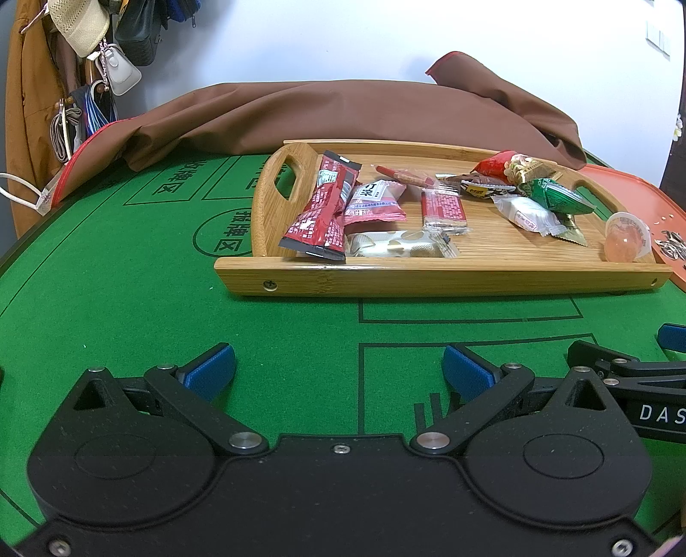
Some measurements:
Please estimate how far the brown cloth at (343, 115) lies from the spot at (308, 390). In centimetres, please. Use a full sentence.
From the brown cloth at (343, 115) to the spot at (308, 390) it is 35.5 cm.

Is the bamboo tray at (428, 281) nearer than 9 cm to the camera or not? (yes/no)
no

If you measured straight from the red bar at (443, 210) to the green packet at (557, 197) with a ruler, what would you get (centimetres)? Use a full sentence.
The real-world distance between the red bar at (443, 210) and the green packet at (557, 197) is approximately 10.2 cm.

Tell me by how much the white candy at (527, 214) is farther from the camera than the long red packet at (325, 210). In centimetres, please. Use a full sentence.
From the camera, the white candy at (527, 214) is more distant than the long red packet at (325, 210) by 3.5 cm.

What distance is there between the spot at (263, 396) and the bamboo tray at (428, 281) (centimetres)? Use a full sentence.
The spot at (263, 396) and the bamboo tray at (428, 281) are 10.9 cm apart.

